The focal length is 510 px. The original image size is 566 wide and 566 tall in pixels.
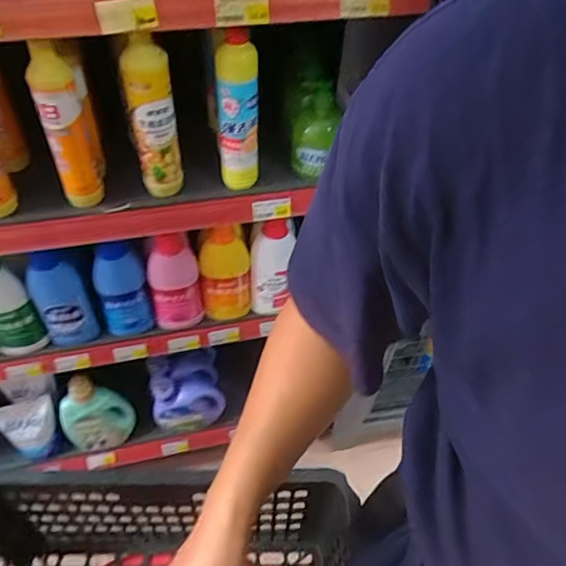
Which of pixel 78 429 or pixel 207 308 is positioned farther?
pixel 78 429

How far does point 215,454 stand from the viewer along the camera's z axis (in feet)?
4.436

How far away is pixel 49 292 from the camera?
87.9 cm

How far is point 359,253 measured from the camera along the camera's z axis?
0.957ft

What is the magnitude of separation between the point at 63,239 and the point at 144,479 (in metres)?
0.375

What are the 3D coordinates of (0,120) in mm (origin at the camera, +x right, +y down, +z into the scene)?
(-416, -239, 731)

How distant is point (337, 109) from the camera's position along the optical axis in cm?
76.1

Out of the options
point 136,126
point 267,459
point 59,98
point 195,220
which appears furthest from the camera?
point 195,220

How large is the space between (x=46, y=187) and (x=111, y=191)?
11.7cm

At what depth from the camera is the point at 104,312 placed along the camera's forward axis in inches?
37.73

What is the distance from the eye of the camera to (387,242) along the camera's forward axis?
259 mm

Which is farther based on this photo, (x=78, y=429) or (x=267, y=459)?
(x=78, y=429)

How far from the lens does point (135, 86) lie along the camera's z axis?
63.9cm

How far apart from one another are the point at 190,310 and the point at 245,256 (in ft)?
0.530

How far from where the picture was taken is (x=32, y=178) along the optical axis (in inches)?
31.58

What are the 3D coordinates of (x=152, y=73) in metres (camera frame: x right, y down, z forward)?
(-0.166, -0.267, 0.633)

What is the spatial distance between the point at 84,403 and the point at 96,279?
34.4 centimetres

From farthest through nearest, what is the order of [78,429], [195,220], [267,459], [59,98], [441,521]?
[78,429], [195,220], [59,98], [267,459], [441,521]

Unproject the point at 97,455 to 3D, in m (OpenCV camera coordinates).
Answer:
(-0.446, 0.414, 1.217)

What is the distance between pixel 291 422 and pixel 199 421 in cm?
87.0

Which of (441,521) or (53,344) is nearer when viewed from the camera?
(441,521)

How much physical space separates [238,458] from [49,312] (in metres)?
0.636

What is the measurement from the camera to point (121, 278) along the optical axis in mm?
916
